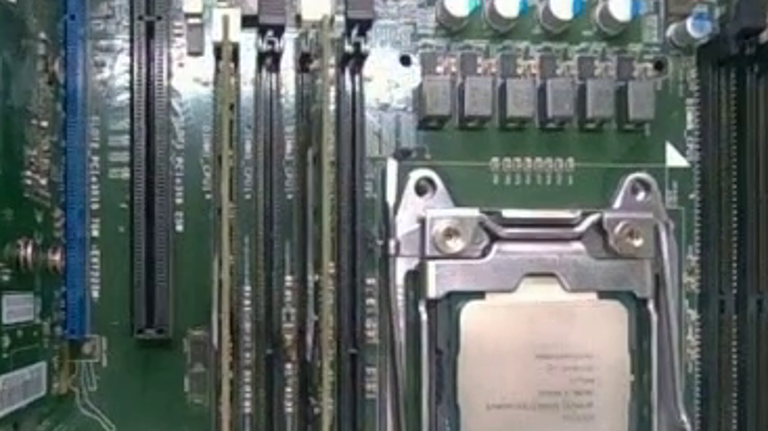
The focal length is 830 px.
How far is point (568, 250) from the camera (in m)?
0.206
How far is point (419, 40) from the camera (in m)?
0.209
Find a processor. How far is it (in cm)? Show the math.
Pixel: (551, 381)
Endpoints: (457, 377), (633, 377)
Span in the image = 633 - 457 = 176 px
True span ~ 4.4 cm
Distance from the camera = focal length * true span / span in the image = 830 * 4.4 / 176 = 20.8 cm
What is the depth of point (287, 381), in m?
0.204
